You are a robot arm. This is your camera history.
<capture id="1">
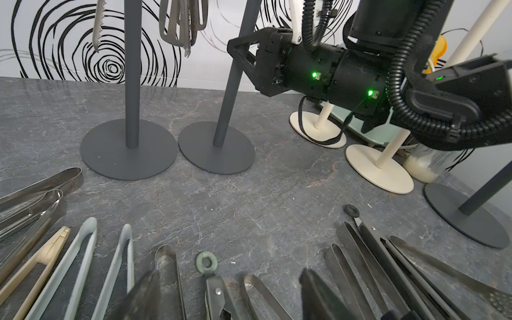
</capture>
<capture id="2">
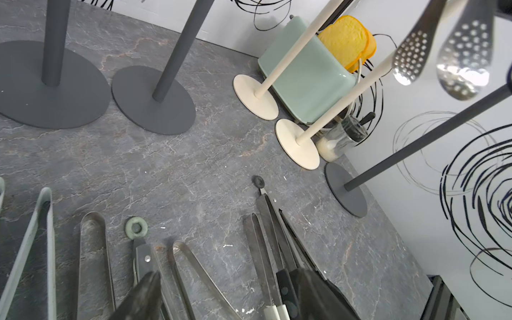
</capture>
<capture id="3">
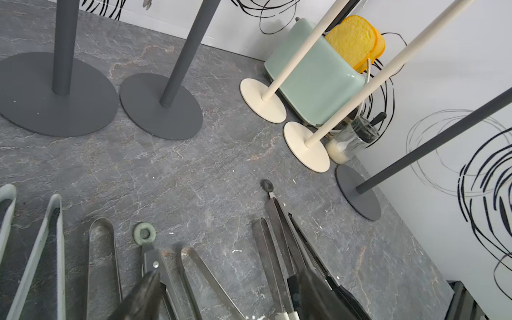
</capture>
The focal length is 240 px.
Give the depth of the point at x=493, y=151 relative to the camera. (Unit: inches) 24
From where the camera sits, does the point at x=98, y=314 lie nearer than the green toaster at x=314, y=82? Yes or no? yes
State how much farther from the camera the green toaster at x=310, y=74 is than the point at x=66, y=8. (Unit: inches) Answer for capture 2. 15
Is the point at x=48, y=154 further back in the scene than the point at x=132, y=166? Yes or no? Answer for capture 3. no
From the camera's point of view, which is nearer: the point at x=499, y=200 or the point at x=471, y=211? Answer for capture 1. point at x=471, y=211
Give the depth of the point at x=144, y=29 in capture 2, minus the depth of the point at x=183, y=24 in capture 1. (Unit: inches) 8
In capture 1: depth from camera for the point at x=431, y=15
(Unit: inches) 8
